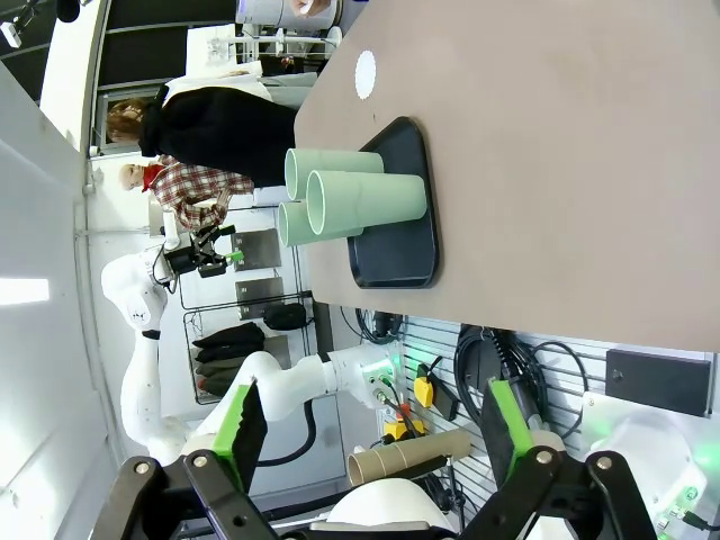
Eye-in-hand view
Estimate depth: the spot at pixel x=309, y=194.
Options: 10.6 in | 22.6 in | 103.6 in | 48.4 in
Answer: 22.6 in
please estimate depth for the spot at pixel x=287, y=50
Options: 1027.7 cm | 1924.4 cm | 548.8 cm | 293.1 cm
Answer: 293.1 cm
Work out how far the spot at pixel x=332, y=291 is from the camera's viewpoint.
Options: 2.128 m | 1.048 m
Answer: 1.048 m
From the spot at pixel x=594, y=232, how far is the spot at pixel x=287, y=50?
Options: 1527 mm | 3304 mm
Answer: 3304 mm
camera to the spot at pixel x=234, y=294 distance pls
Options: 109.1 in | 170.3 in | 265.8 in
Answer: 170.3 in
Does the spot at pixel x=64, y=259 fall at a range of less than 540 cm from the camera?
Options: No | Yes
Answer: Yes
